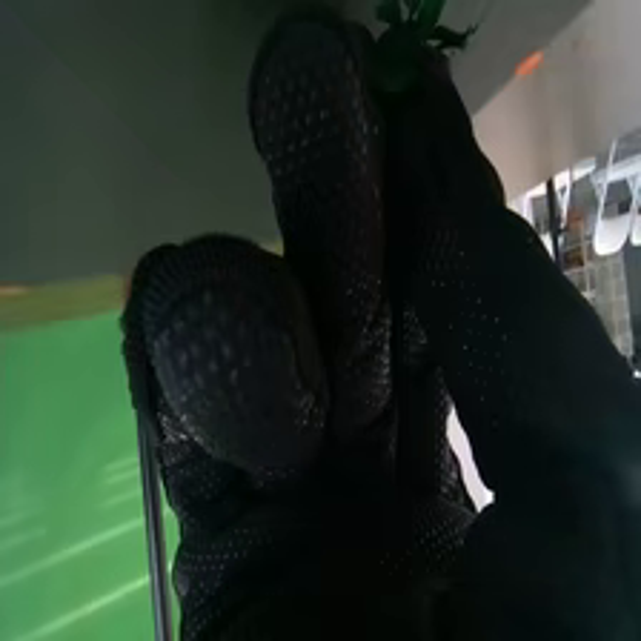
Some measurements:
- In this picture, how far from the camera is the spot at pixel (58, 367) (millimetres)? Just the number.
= 1049
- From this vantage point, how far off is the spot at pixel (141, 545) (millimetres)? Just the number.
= 1121
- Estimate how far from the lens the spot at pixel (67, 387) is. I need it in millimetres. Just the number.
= 1056
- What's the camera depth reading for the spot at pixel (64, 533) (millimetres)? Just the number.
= 1031
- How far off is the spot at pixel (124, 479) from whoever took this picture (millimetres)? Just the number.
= 1110
